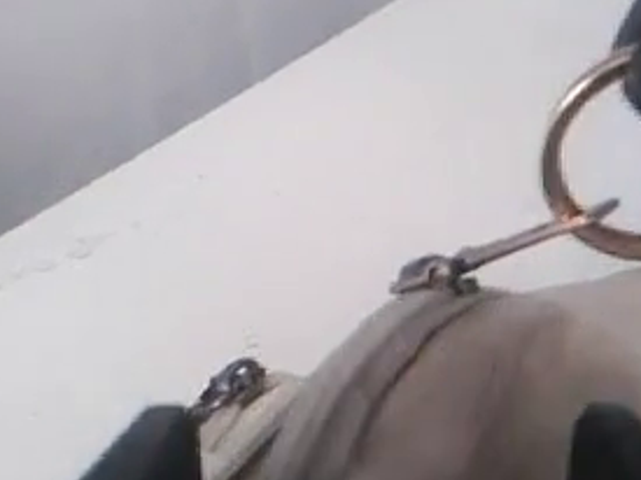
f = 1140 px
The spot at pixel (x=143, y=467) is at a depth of 10.2 cm.
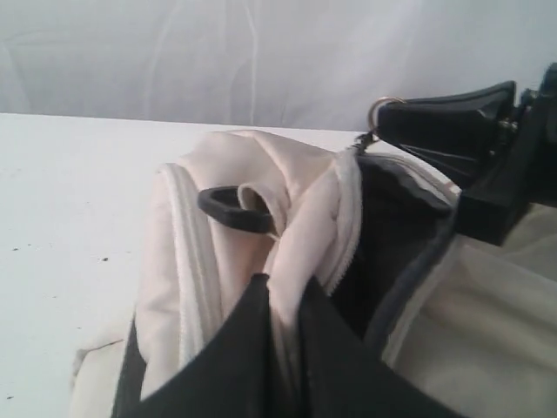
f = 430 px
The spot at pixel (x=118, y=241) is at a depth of 43.8 cm.
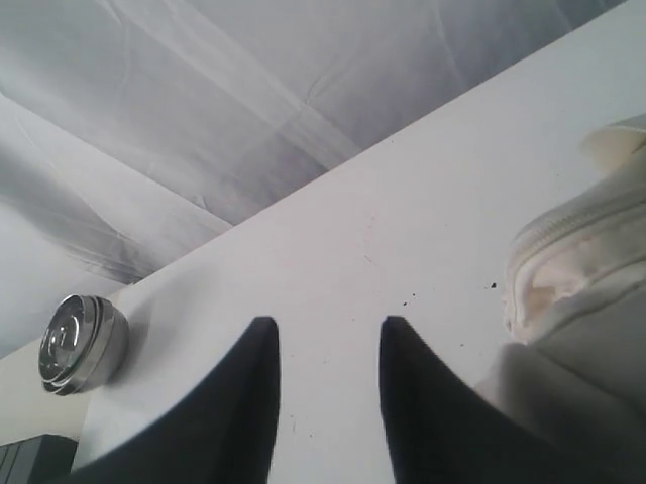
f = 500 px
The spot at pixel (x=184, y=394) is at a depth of 59.8 cm.
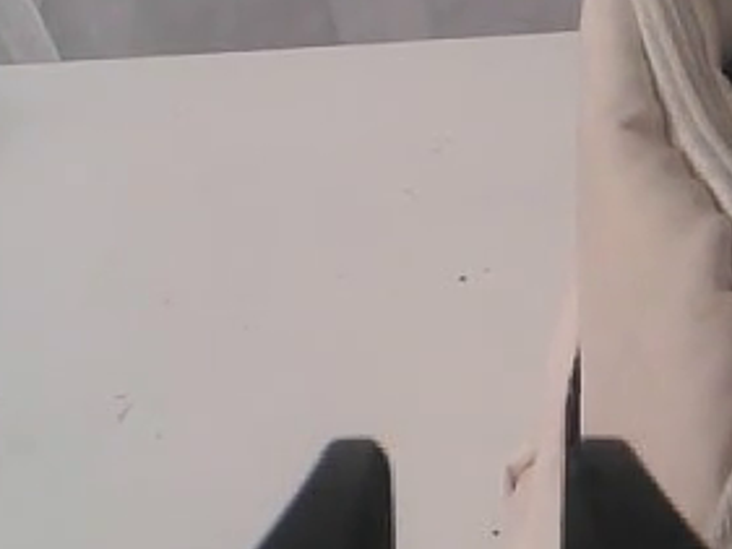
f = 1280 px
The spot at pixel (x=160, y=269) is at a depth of 60.1 cm.
